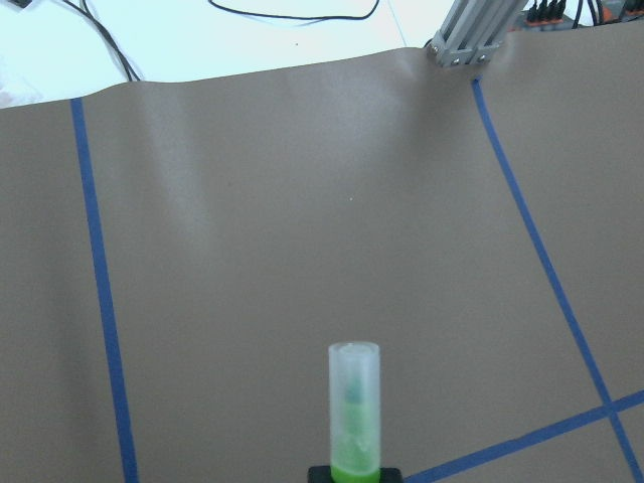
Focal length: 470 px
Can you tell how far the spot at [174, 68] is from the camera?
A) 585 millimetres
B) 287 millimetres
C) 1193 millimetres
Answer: A
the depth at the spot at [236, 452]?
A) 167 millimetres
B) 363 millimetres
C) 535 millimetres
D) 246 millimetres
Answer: B
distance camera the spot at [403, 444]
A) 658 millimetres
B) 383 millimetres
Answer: B
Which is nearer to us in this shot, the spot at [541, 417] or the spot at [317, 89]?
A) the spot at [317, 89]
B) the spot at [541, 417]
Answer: B
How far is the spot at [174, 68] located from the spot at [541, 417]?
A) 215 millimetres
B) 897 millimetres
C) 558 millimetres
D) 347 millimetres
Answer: C
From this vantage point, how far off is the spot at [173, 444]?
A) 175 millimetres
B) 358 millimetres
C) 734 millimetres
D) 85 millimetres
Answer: B
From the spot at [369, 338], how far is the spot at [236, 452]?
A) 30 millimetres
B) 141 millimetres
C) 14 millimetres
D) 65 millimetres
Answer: B
